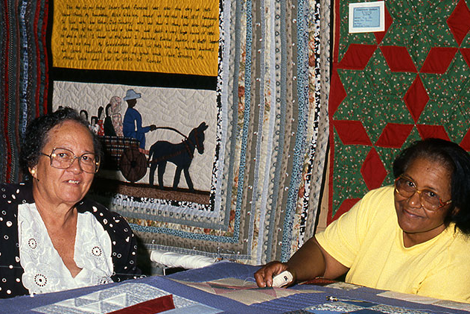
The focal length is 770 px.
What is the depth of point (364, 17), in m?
3.314
